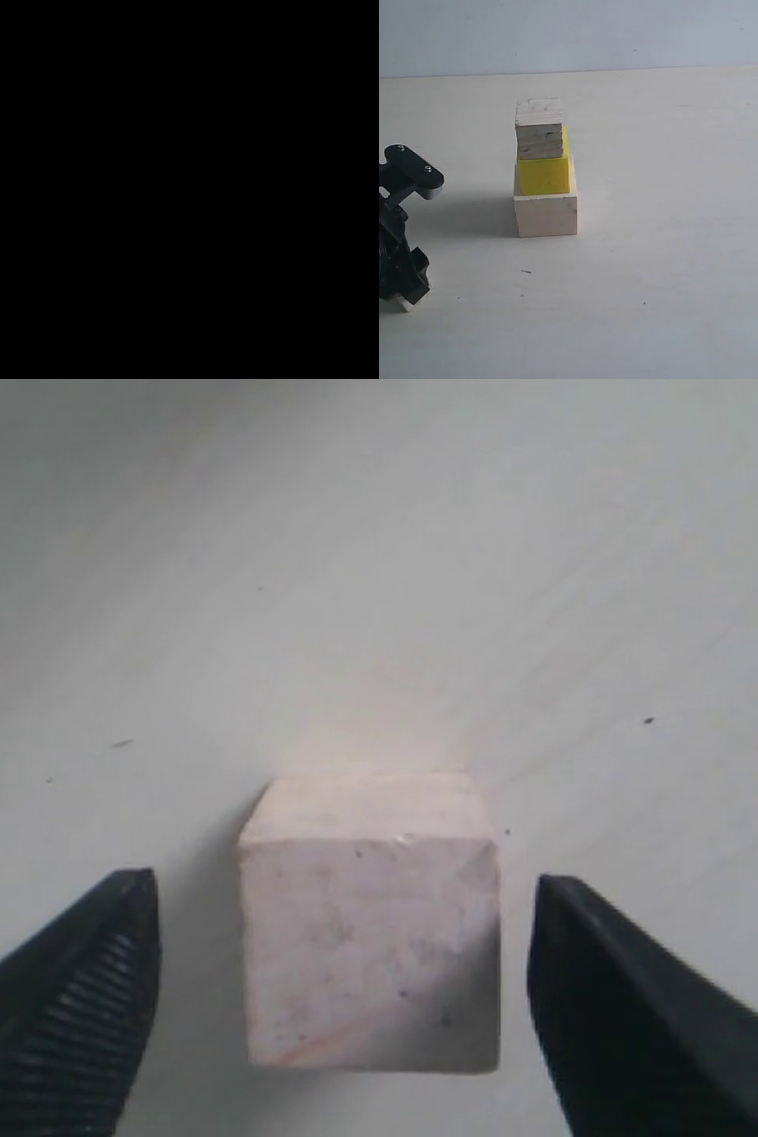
Operator: What's the length of the vector from the spot at pixel x=602, y=439 to the smallest whitish cube @ x=372, y=932? A rough figure will do.
Robot: 9 cm
Operator: Give me the depth of the spot at pixel x=54, y=417. A rough figure will do.
Robot: 14 cm
Operator: How far back from the lens is the spot at pixel x=193, y=876? A rough figure will do.
Robot: 16 cm
Operator: Tell me the distance between the camera and the smallest whitish cube @ x=372, y=932. A rough figure will do.
Robot: 12 cm
Operator: What's nearer the camera in this picture, the spot at pixel x=425, y=845 or the spot at pixel x=130, y=745?
Robot: the spot at pixel x=425, y=845
Operator: How far is it from the spot at pixel x=130, y=745 over to the spot at pixel x=451, y=454? A rough figure will do.
Robot: 8 cm
Operator: Is the separation between the spot at pixel x=451, y=454 and the camera under 20 cm? True or false?
Robot: true
